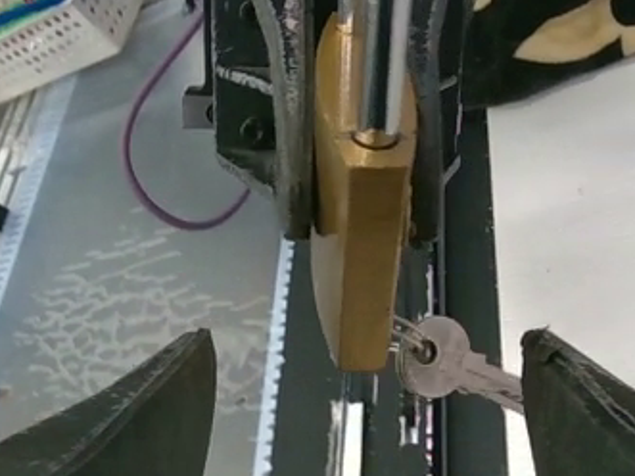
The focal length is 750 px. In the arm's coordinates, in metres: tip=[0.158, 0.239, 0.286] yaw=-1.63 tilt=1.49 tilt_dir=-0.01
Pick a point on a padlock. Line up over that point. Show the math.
Padlock: at (355, 208)
Going straight down, the gripper lands at: (368, 344)
Gap right in the picture ≈ 0.017 m
Gap up in the picture ≈ 0.003 m
Picture right, in the arm's axes = (cos(yaw), sin(yaw)) = (cos(-1.63), sin(-1.63)) = (-0.059, -0.998)
Picture up, in the arm's axes = (-sin(yaw), cos(yaw)) = (0.998, -0.059)
Move = gap right * picture right + gap up * picture up = 0.017 * (-0.059, -0.998) + 0.003 * (0.998, -0.059) = (0.002, -0.017) m
Target = tip + move = (0.158, 0.239) + (0.002, -0.017) = (0.160, 0.222) m
Length of the move = sqrt(0.002^2 + (-0.017)^2) = 0.017 m
Lined up before moving (within 0.02 m)? 0.017 < 0.02, so yes
